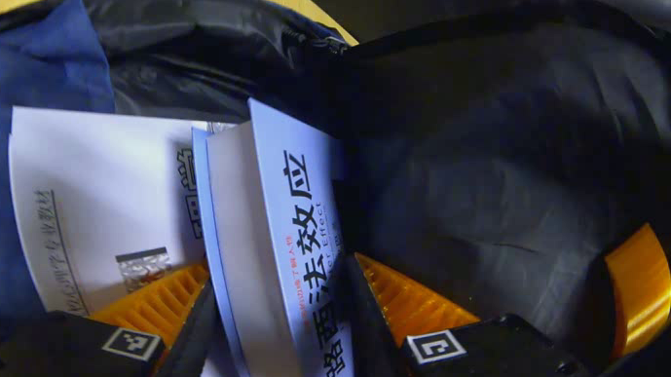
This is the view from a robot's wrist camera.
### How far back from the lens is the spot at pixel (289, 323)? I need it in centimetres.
approx. 10 cm

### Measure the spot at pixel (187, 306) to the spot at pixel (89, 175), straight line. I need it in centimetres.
approx. 7 cm

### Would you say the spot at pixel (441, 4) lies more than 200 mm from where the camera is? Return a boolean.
true

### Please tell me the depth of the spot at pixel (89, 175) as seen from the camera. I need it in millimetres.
approx. 93 mm

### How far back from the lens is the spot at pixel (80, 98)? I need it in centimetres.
approx. 11 cm

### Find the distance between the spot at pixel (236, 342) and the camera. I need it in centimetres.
approx. 11 cm

